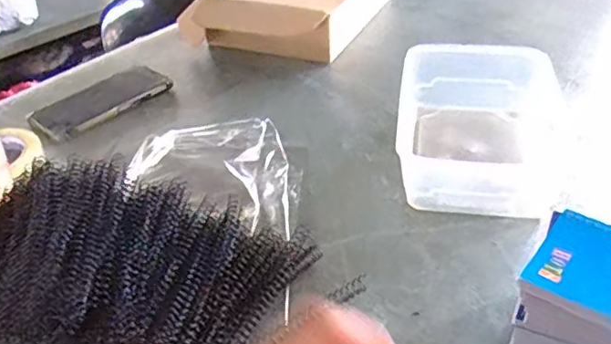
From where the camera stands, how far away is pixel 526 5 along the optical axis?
3.301 feet

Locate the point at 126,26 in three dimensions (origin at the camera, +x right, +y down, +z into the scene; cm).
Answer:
(-42.8, -34.8, 139.9)

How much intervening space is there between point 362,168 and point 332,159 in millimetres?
37

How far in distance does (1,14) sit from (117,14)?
0.805ft

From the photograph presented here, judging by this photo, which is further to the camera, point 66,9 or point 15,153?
point 66,9

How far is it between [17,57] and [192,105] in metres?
0.77

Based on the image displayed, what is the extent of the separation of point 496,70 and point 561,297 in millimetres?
405

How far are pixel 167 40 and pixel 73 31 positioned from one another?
1.917ft

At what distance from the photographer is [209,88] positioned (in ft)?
2.62

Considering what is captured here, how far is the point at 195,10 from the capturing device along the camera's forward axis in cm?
85.8

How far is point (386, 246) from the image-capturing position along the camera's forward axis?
0.53 meters

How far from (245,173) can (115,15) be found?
94.8 cm

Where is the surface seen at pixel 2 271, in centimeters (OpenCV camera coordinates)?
(-23.8, 7.8, 46.1)

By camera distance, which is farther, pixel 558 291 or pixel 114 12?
pixel 114 12

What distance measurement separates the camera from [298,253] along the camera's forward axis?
20.19 inches

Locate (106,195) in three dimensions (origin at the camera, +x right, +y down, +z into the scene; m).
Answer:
(-0.164, 0.020, 0.483)

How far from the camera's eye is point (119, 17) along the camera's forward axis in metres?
1.37

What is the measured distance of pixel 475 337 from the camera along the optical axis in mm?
451

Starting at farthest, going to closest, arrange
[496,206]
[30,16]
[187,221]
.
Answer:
[30,16] > [496,206] > [187,221]

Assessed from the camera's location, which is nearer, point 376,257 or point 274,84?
point 376,257

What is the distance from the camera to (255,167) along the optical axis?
2.017ft

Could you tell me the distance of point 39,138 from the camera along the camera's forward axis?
0.69 meters

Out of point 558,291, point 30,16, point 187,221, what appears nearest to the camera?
point 558,291
